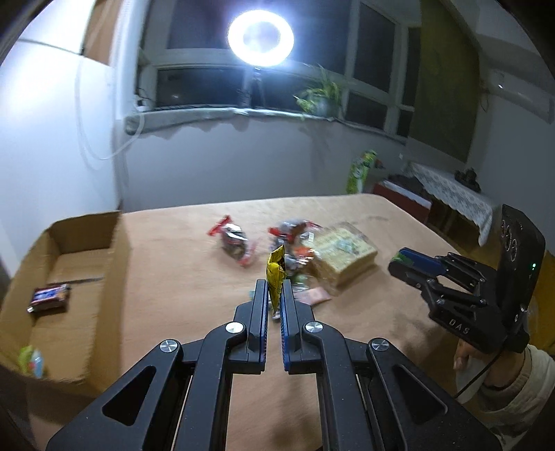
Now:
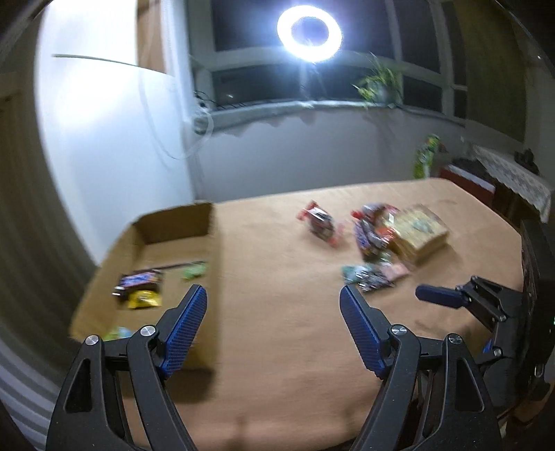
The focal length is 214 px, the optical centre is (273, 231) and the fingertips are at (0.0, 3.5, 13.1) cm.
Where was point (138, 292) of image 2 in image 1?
[48, 309]
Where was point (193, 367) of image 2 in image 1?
[91, 395]
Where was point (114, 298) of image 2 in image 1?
[29, 314]
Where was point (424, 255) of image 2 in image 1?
[347, 278]
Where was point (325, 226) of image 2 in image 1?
[236, 244]
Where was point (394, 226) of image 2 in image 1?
[313, 246]
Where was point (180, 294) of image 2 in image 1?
[82, 313]
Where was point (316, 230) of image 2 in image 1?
[227, 247]
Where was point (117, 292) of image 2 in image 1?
[30, 308]
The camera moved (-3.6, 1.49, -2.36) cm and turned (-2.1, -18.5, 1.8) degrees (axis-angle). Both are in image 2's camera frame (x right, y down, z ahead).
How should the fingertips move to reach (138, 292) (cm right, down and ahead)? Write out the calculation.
In image 1: (48, 309)
Lens distortion: too large to triangulate
Depth ≈ 24.9 cm
Right of the camera ≈ -19.1 cm
Down from the camera ≈ 8.7 cm
From the fingertips = (right, down, depth) - fingertips = (-19.1, 8.7, 24.9) - (0.0, 3.5, 13.1) = (-19.1, 5.2, 11.8) cm
Between the fingers? no
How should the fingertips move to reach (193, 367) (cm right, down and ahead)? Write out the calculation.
In image 1: (91, 395)
Lens distortion: too large to triangulate
Depth ≈ 16.1 cm
Right of the camera ≈ -7.6 cm
Down from the camera ≈ 12.8 cm
From the fingertips = (right, down, depth) - fingertips = (-7.6, 12.8, 16.1) - (0.0, 3.5, 13.1) = (-7.6, 9.3, 3.0) cm
Between the fingers? no
